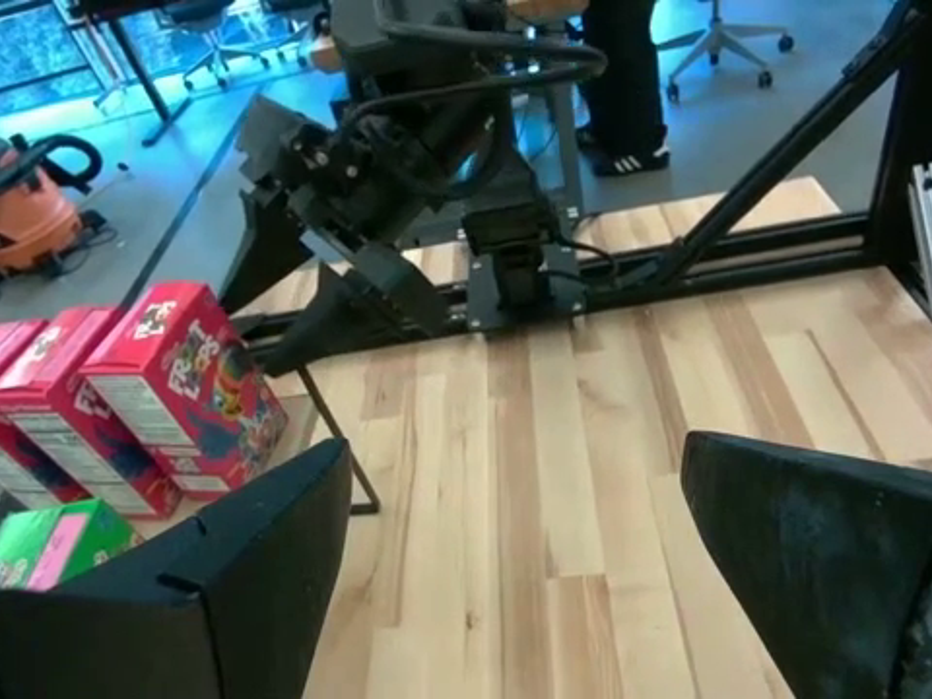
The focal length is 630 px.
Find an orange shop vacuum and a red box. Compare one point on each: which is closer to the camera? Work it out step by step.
Orange shop vacuum: at (8, 212), depth ~ 294.9 cm
Red box: at (171, 371), depth ~ 33.7 cm
Compare the depths: 33.7 < 294.9
Closer to the camera: red box
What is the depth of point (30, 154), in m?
3.06
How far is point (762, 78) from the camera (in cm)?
288.0
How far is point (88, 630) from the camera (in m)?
0.04
